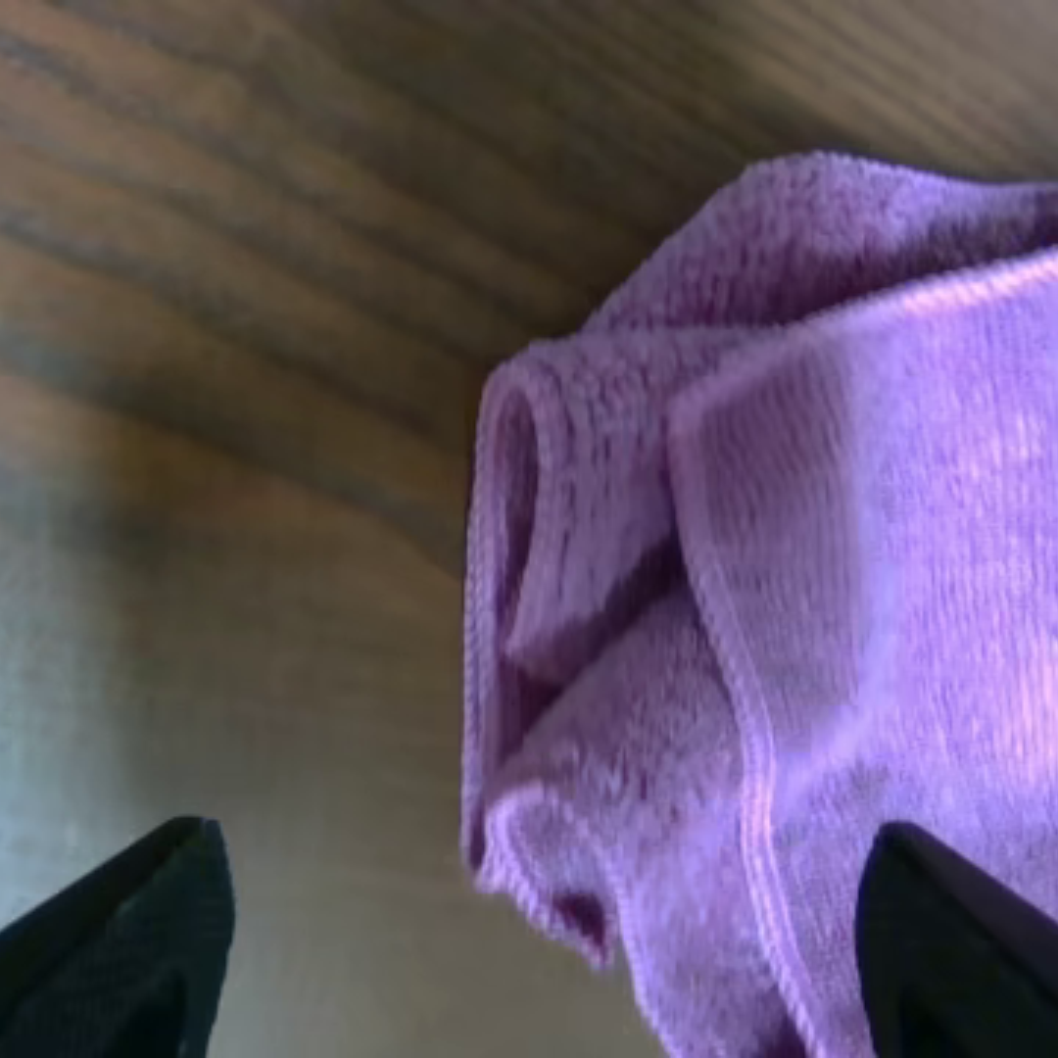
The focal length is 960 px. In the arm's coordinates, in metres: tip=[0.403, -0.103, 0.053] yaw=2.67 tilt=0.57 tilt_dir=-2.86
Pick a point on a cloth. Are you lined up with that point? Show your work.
Cloth: pixel (859, 592)
Spot straight below the gripper: (360, 712)
Error right in the image ~ 0.068 m
Error up in the image ~ 0.020 m
Image right, in the arm's axes = (cos(yaw), sin(yaw)) = (cos(2.67), sin(2.67)) = (-0.891, 0.454)
Image up, in the arm's axes = (-sin(yaw), cos(yaw)) = (-0.454, -0.891)
Move = error right * image right + error up * image up = 0.068 * (-0.891, 0.454) + 0.020 * (-0.454, -0.891) = (-0.070, 0.013) m
Target = tip + move = (0.403, -0.103) + (-0.070, 0.013) = (0.333, -0.090) m
Distance to move = sqrt((-0.070)**2 + 0.013**2) = 0.071 m
Lined up (within 0.02 m)? 0.071 >= 0.02, so no
